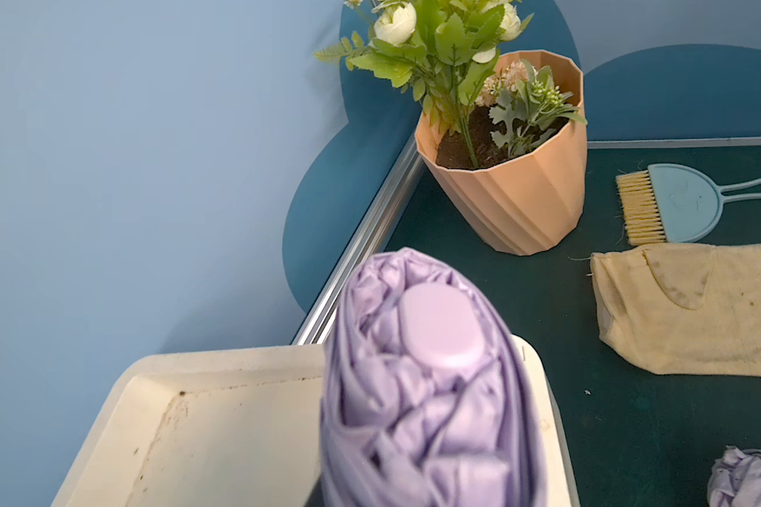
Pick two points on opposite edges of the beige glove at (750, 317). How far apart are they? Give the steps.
Actual size ~ 12.9 cm
Edge pixels: (748, 375), (754, 245)
Apparent size = sqrt((754 - 748)**2 + (375 - 245)**2) = 130 px
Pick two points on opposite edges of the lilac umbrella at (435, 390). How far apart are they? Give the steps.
Actual size ~ 4.2 cm
Edge pixels: (324, 390), (529, 390)
Apparent size = 529 - 324 = 205 px
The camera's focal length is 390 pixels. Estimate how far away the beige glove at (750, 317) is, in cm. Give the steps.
Distance = focal length * actual size / apparent size = 390 * 12.9 / 130 = 38.7 cm
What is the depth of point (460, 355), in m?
0.079
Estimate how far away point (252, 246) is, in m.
0.469
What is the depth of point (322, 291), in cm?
51.7
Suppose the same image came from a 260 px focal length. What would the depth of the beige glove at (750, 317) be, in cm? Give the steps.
Distance = focal length * actual size / apparent size = 260 * 12.9 / 130 = 25.8 cm
